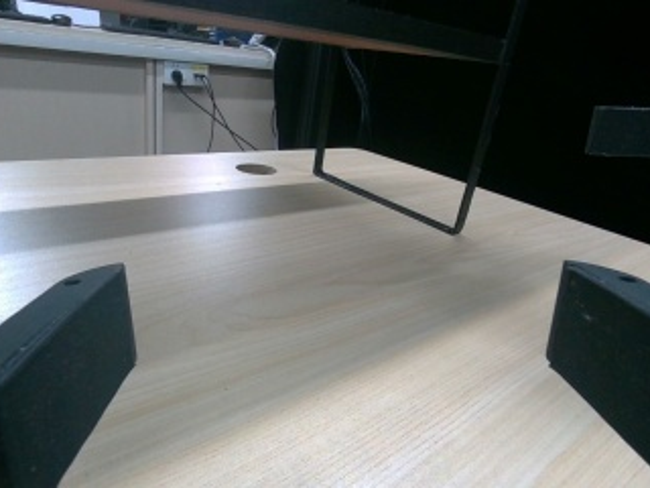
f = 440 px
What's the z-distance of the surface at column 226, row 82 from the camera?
Somewhere near 173.3 centimetres.

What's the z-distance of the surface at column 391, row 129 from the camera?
Somewhere near 149.4 centimetres.

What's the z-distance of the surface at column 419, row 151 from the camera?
Somewhere near 141.5 centimetres.

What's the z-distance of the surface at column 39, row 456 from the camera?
Somewhere near 6.2 centimetres.

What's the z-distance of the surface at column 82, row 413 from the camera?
Somewhere near 7.4 centimetres.

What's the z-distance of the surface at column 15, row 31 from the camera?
Somewhere near 122.5 centimetres.

